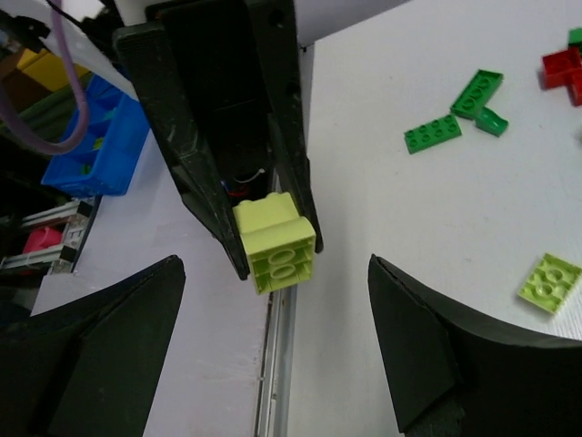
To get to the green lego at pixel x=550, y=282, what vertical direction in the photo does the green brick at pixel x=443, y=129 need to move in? down
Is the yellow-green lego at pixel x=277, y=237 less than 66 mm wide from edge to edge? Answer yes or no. Yes.
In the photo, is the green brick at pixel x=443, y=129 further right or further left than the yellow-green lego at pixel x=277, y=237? right
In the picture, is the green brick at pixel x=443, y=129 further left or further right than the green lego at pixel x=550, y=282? left
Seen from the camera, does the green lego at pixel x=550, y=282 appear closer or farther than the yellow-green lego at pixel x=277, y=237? farther
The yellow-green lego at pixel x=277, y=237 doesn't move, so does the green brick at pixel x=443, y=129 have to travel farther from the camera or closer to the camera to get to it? closer
